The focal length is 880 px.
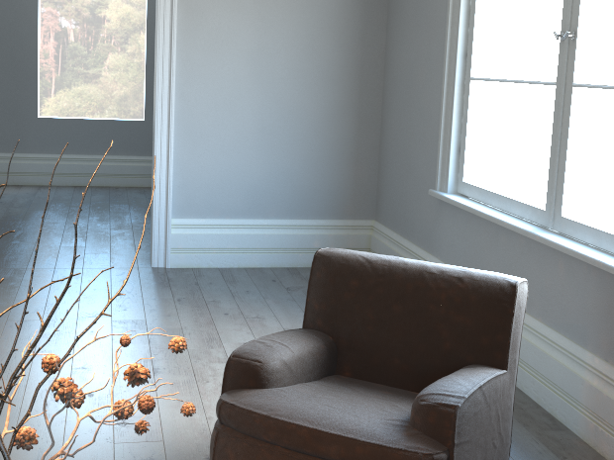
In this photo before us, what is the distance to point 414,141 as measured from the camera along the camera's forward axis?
5802 millimetres

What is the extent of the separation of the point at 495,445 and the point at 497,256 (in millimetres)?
1773

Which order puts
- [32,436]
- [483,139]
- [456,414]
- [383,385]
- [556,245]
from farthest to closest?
[483,139], [556,245], [383,385], [456,414], [32,436]

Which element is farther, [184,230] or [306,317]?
[184,230]

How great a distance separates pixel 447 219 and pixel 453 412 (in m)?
2.79

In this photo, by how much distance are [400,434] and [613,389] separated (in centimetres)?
134

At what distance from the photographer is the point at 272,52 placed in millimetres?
6234

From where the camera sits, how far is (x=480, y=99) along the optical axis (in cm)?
514

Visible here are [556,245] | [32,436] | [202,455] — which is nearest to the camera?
[32,436]

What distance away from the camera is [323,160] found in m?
6.47

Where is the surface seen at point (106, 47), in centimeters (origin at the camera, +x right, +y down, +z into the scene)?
(-278, -253, 1207)

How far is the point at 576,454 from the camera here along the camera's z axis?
3.56m

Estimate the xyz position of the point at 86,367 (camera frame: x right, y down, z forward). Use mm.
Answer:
(-1060, 660, 4259)

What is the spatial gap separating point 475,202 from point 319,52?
6.54 ft

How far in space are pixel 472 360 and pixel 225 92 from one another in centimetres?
367

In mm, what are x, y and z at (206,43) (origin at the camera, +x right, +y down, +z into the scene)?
(-707, -1316, 6117)

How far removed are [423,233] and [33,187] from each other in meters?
5.61

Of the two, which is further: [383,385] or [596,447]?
[596,447]

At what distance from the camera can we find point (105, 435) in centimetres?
352

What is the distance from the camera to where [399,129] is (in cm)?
610

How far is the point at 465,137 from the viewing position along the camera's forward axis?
200 inches

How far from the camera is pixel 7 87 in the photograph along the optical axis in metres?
9.67

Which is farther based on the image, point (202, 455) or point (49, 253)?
point (49, 253)
